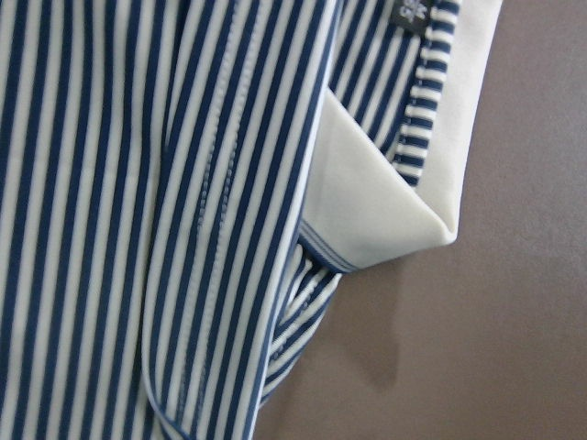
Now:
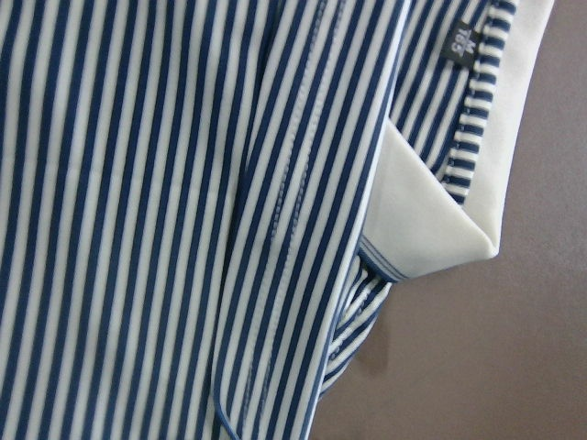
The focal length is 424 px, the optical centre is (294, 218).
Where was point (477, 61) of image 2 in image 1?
[429, 28]
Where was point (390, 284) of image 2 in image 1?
[339, 275]
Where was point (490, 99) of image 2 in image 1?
[444, 70]
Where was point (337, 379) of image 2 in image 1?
[282, 381]
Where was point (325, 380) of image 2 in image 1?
[267, 383]
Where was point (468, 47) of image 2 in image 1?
[418, 11]
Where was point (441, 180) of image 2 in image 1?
[392, 159]
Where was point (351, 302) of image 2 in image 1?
[295, 296]
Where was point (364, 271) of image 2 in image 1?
[308, 262]
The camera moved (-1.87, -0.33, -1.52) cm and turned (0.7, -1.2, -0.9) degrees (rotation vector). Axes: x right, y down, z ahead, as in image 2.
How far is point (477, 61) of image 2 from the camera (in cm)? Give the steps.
Same point in image 1: (429, 28)
Lens distortion: small
Corrected for the turn = (429, 28) rotated by (-0.7, 1.2, 0.9) degrees = (441, 35)
Disparity in x = 441 − 477 = -36 px
Pixels from centre = 441 − 294 = 147 px
Depth = (focal length × move right − pixels from centre × move ahead) ÷ disparity = (424 × (-1.87) − 147 × (-1.52)) ÷ (-36) = (-792.88 − (-223.44)) ÷ (-36) = -569.44 ÷ (-36) = 15.8 cm
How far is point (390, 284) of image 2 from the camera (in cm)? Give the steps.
Same point in image 1: (339, 275)
Lens distortion: small
Corrected for the turn = (339, 275) rotated by (-0.7, 1.2, 0.9) degrees = (347, 281)
Disparity in x = 347 − 390 = -43 px
Pixels from centre = 347 − 294 = 53 px
Depth = (focal length × move right − pixels from centre × move ahead) ÷ disparity = (424 × (-1.87) − 53 × (-1.52)) ÷ (-43) = (-792.88 − (-80.56)) ÷ (-43) = -712.32 ÷ (-43) = 16.6 cm
